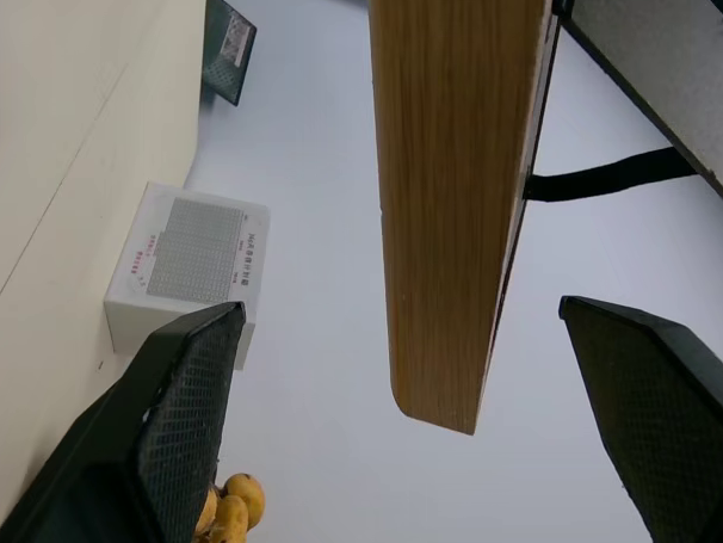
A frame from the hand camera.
Q: For this image, is the surface at [624, 378] less than 17 centimeters away from the camera? True or false?
A: true
Q: If I drew a straight line from the surface at [452, 113] to the surface at [210, 467], how long would it be?
A: 7.3 centimeters
Q: Which is farther away in this picture, the surface at [55, 187] or the surface at [178, 223]?
A: the surface at [178, 223]
Q: What's the distance from my viewpoint to the surface at [452, 113]?
A: 7.8 centimeters
Q: How far is the surface at [211, 536] from me, looking through this camera?
A: 41.2 centimeters
